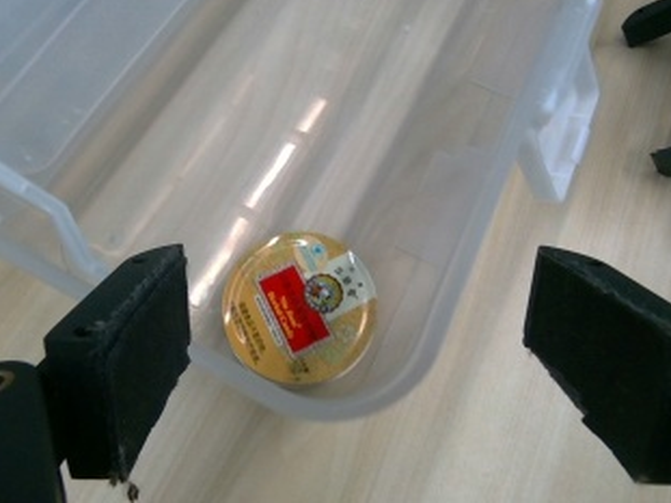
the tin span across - 6.9 centimeters
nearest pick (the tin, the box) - the tin
